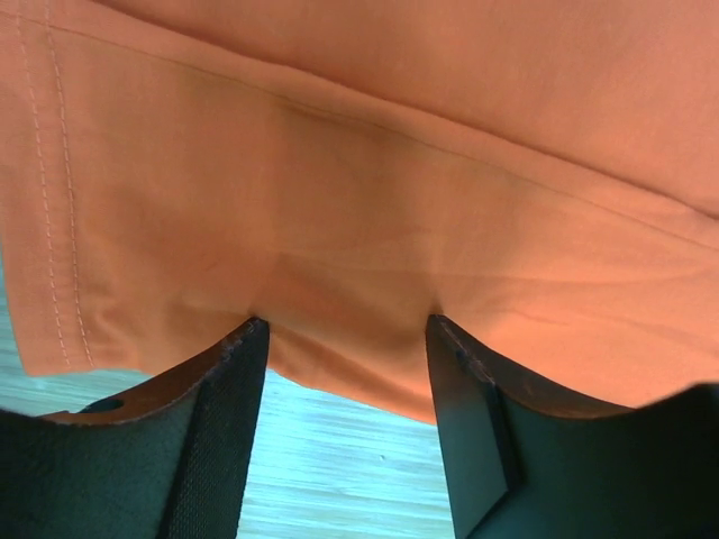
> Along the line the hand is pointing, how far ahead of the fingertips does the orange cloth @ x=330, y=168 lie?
0.9 in
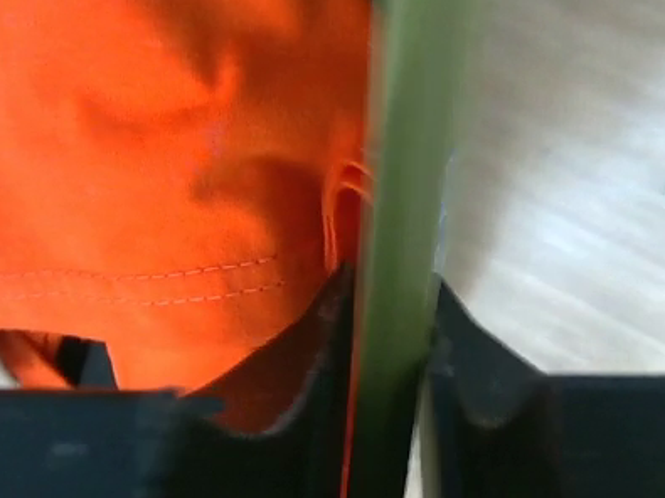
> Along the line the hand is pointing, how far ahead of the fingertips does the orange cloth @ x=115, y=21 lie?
3.4 in
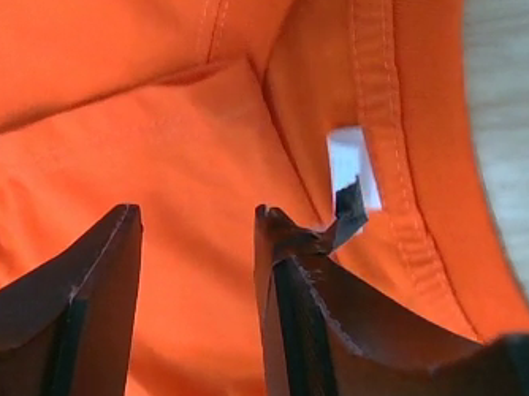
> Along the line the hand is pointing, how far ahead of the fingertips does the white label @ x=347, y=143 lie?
1.1 in
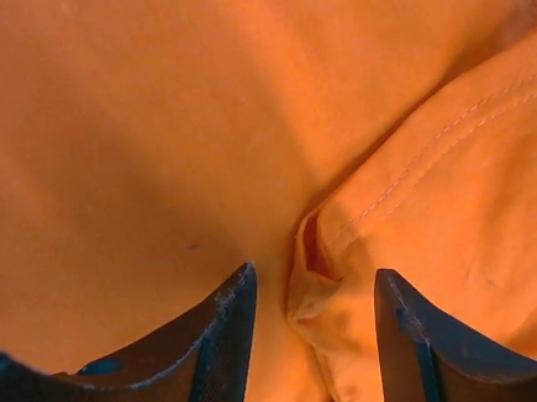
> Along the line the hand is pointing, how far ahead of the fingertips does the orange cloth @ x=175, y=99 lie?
0.9 in
